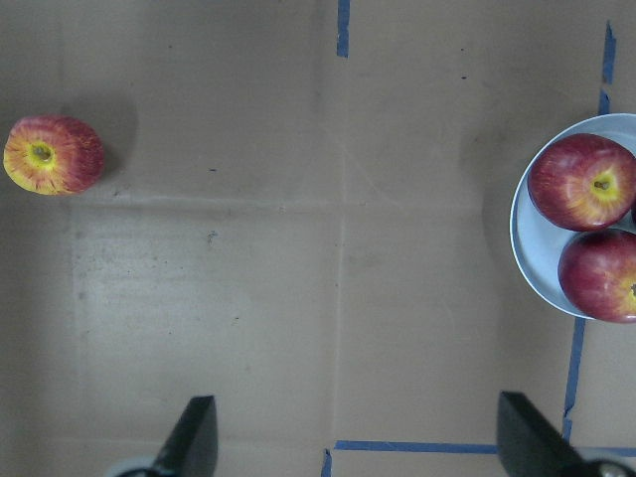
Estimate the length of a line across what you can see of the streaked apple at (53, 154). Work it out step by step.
Actual span ≈ 6.2 cm
Endpoints: (53, 115), (53, 194)
Span in pixels = 194 − 115 = 79 px
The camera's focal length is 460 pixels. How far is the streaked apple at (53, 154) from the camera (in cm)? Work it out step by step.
Depth = focal length × actual span / span in pixels = 460 × 6.2 / 79 = 36.1 cm
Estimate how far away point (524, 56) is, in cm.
40.6
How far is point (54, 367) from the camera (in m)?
0.451
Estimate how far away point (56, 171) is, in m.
0.363
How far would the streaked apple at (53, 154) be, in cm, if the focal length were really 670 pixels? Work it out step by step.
Depth = focal length × actual span / span in pixels = 670 × 6.2 / 79 = 52.6 cm
